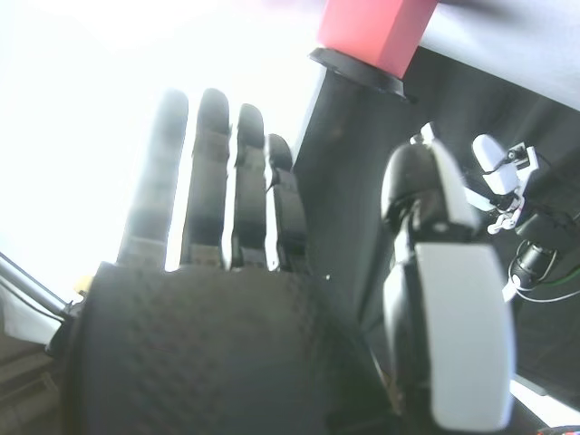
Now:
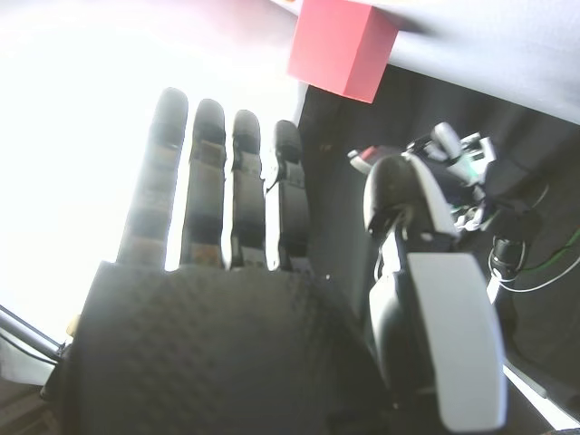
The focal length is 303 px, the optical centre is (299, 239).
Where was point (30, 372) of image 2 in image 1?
[34, 330]
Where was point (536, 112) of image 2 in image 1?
[566, 108]
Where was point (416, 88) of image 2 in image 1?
[443, 73]
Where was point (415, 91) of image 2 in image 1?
[442, 75]
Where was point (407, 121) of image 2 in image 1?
[430, 107]
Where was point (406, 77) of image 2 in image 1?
[434, 60]
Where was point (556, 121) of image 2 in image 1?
out of view
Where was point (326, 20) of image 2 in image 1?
out of view
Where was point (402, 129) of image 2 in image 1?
[425, 115]
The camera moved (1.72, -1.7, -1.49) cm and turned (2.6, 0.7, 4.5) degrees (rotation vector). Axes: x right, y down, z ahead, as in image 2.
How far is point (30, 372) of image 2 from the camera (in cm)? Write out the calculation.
Match in image 1: (34, 330)
Lens distortion: too large to triangulate
Depth by eye ≈ 46.4 cm
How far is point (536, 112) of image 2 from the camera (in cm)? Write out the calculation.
Match in image 1: (566, 108)
Lens distortion: too large to triangulate
Depth by eye ≈ 79.9 cm
